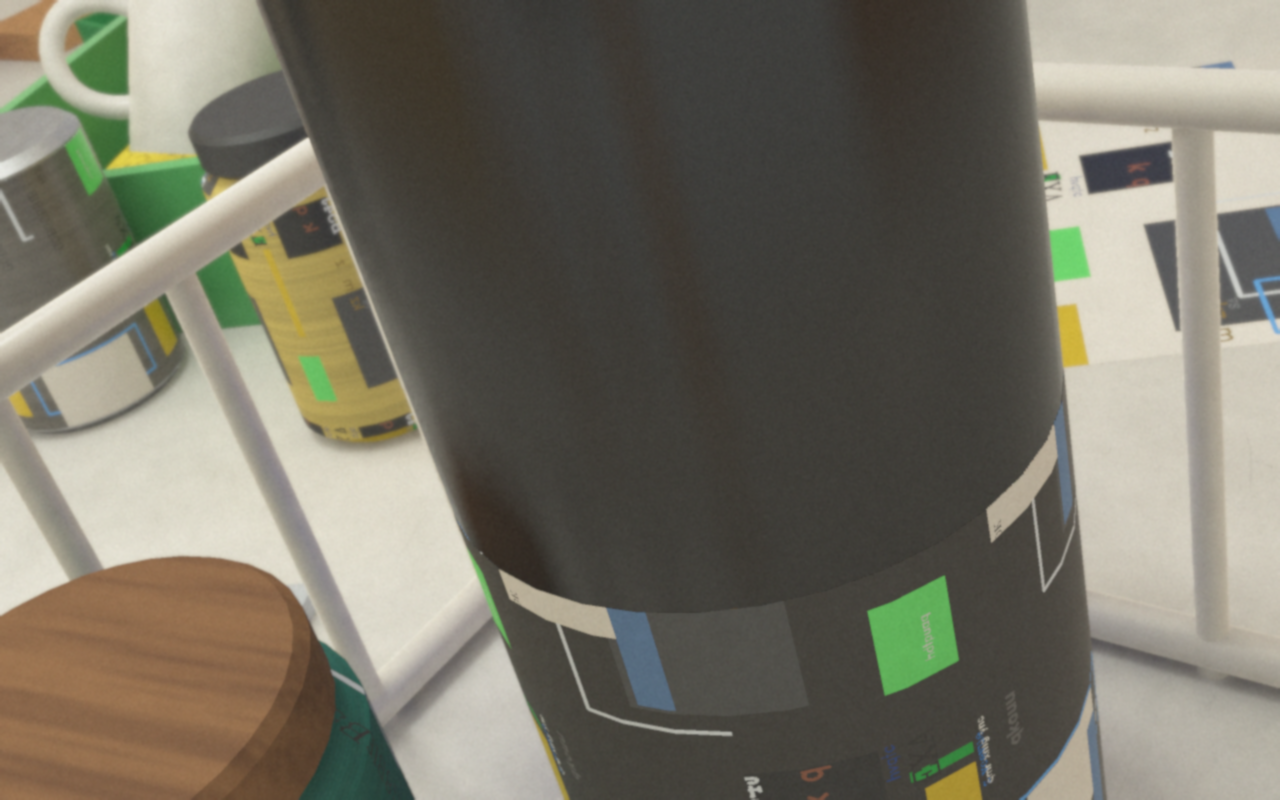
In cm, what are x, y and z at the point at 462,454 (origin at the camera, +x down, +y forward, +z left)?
(0.7, 18.3, 2.2)

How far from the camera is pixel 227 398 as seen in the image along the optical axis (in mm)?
345

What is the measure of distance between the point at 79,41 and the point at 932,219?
3.435 feet

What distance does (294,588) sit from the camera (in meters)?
0.456

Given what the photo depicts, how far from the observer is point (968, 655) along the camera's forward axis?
0.189 metres

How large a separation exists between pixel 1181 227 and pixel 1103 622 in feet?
0.370

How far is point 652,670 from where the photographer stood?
7.33 inches

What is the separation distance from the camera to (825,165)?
14.9 centimetres

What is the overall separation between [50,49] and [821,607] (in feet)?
1.841

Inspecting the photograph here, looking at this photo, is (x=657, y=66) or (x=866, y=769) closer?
(x=657, y=66)

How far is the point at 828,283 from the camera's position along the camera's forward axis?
0.156m

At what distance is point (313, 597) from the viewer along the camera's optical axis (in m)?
0.378

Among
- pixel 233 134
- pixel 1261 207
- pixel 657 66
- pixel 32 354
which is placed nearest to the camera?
pixel 657 66

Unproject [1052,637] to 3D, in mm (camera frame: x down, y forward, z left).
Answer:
(32, 202, -56)

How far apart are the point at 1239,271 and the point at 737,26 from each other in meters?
0.396

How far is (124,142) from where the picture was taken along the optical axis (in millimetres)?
796

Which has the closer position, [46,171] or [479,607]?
[479,607]

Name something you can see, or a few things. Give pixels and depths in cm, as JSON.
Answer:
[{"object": "can", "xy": [57, 253], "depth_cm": 55.2}]
